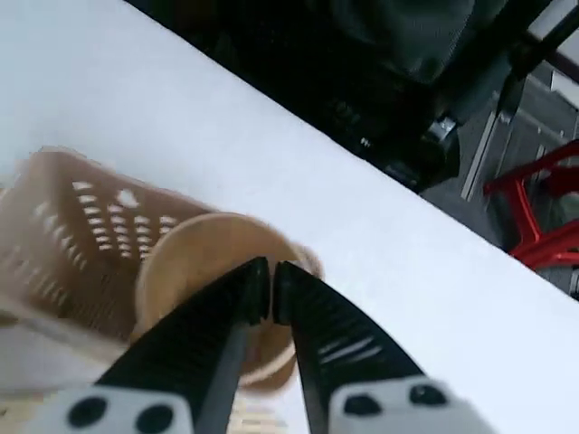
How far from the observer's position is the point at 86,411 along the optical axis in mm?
73

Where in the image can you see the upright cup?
(195, 263)

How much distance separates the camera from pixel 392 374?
85mm

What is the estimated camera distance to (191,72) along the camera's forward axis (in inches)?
16.26

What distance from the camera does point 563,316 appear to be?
0.43 m

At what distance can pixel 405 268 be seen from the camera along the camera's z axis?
398 millimetres

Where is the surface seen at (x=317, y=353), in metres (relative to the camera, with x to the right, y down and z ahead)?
(0.005, 0.031, 0.093)

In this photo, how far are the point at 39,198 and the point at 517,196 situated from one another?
4.384ft

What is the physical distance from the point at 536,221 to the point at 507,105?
20.92 inches

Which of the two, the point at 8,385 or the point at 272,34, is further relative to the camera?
the point at 272,34

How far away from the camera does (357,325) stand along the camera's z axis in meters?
0.10

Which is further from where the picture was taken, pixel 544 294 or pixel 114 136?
pixel 544 294

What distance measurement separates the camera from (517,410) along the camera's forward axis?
373 mm

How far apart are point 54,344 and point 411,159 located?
24.38 inches

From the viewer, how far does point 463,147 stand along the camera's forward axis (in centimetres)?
140.9

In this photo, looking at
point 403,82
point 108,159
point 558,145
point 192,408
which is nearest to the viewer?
point 192,408

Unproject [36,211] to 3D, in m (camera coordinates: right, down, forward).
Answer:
(-0.131, -0.003, 0.205)

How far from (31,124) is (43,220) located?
177 millimetres
